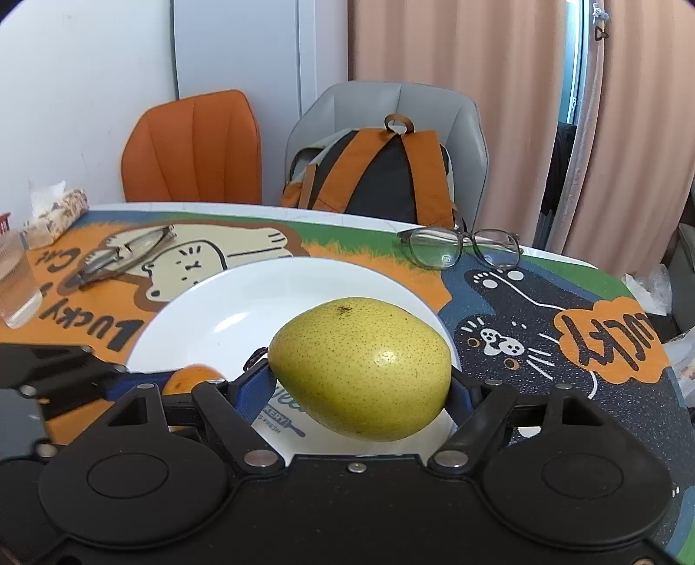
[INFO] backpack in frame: YES
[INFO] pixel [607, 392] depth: 0.190 metres
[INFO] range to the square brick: square brick not found
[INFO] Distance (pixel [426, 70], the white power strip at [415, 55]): not in the image
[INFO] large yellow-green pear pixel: [361, 370]
